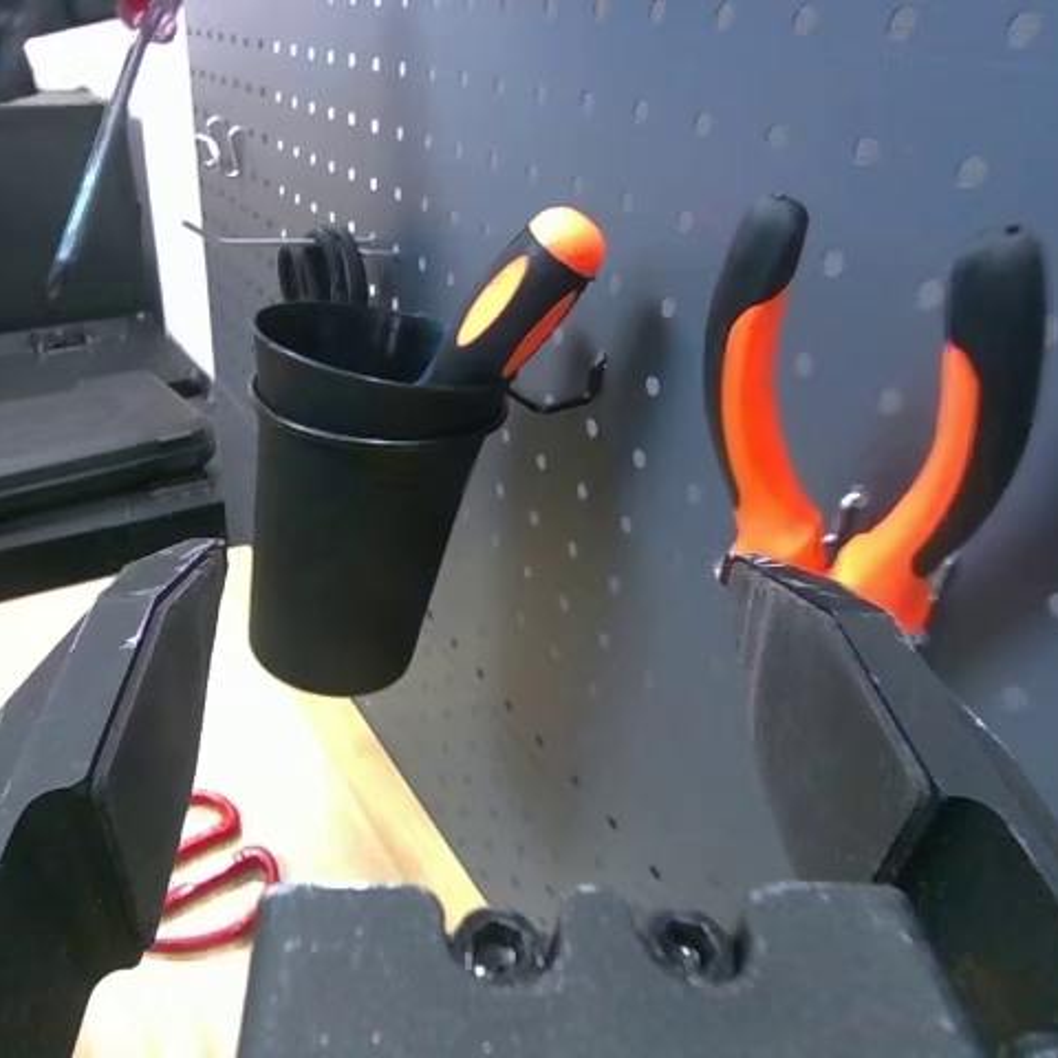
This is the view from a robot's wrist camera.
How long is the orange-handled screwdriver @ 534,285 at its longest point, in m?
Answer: Around 0.056 m, longest side.
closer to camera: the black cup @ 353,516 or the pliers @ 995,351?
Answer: Should be the pliers.
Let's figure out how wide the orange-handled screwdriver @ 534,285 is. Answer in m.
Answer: Looks like 0.023 m.
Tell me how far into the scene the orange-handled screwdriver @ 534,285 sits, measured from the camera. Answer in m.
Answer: The orange-handled screwdriver @ 534,285 sits about 0.236 m away.
